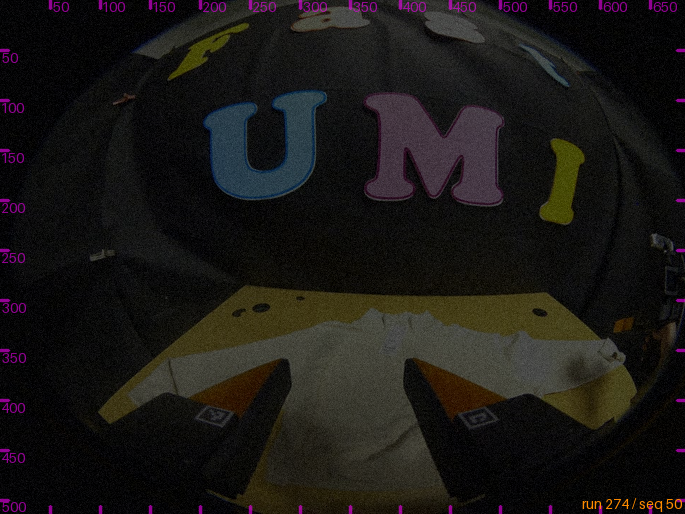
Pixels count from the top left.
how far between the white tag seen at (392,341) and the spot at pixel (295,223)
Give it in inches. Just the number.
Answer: 16
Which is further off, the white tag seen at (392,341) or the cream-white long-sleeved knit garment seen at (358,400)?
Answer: white tag
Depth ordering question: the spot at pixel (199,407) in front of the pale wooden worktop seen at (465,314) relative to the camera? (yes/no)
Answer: Yes
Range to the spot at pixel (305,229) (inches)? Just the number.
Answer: 23
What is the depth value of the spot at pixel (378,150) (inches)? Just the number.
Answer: 18
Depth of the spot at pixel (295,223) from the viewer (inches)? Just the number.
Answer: 23
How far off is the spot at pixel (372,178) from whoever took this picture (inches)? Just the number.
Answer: 19
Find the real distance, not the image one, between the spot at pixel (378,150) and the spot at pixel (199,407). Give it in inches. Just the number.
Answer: 21
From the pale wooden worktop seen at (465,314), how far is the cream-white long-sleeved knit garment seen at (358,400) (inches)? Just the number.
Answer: 16
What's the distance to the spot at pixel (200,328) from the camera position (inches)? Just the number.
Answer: 19
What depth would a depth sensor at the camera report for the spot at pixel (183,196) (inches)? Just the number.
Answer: 22
